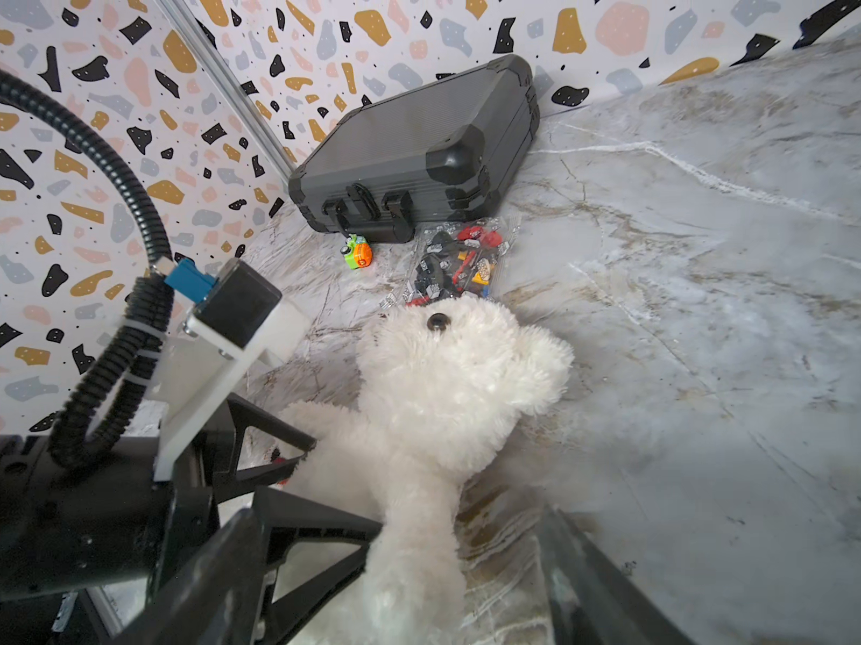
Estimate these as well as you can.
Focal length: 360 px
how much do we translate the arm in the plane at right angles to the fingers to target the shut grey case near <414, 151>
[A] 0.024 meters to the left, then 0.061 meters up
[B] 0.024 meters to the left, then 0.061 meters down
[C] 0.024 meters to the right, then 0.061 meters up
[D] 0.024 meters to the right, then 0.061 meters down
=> C
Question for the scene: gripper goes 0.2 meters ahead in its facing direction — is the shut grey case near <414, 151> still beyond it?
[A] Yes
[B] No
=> A
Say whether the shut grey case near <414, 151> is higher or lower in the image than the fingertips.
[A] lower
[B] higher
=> B
